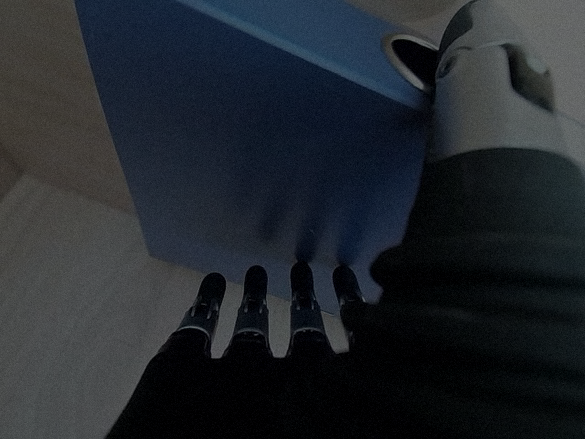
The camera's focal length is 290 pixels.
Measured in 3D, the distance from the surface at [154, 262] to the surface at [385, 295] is 0.300 m.
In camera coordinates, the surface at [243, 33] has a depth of 0.076 m.
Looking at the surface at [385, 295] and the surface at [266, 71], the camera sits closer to the surface at [385, 295].
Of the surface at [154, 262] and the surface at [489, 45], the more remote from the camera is the surface at [154, 262].
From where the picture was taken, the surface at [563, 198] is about 0.054 m away.
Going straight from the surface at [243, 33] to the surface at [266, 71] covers 0.011 m.
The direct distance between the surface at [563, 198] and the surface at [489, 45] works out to 0.044 m.
